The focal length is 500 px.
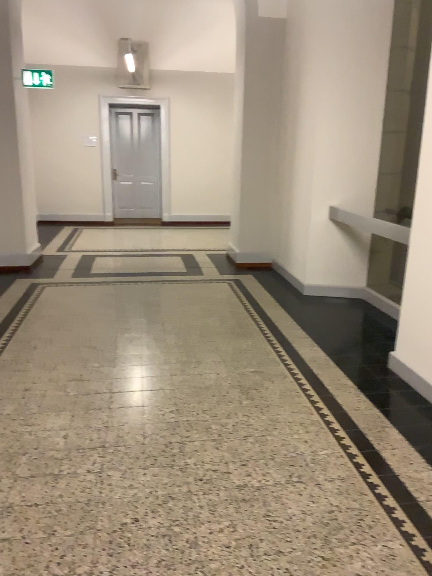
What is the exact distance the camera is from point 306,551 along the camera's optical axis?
196 centimetres

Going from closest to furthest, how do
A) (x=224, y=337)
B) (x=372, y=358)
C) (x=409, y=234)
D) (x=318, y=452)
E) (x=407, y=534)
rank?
1. (x=407, y=534)
2. (x=318, y=452)
3. (x=409, y=234)
4. (x=372, y=358)
5. (x=224, y=337)

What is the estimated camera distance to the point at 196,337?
4.11 metres

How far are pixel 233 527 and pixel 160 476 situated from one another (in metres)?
0.46

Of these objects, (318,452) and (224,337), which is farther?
(224,337)

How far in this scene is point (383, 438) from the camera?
2.71 metres

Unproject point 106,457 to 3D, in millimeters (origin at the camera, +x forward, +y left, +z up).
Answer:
(2487, 537, -833)

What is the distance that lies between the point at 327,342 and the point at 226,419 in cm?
150

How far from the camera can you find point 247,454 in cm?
254

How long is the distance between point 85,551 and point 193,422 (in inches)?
40.2

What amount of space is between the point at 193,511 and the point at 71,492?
1.80 ft

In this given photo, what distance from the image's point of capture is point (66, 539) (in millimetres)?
1966

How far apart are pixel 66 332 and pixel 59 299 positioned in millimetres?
918

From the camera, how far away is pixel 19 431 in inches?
106

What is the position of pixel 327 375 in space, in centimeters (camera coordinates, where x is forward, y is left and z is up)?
(345, -77, -60)

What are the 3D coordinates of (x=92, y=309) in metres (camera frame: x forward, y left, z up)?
(4.69, 1.15, -0.20)

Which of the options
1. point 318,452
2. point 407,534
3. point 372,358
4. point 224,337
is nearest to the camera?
point 407,534

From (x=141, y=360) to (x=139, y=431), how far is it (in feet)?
3.08

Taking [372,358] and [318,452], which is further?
[372,358]

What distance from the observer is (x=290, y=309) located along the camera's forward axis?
4.93 metres

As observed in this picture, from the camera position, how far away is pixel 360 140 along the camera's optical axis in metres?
4.94

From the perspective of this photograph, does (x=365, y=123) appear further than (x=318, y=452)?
Yes

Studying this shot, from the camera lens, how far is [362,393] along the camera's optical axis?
3.19 metres
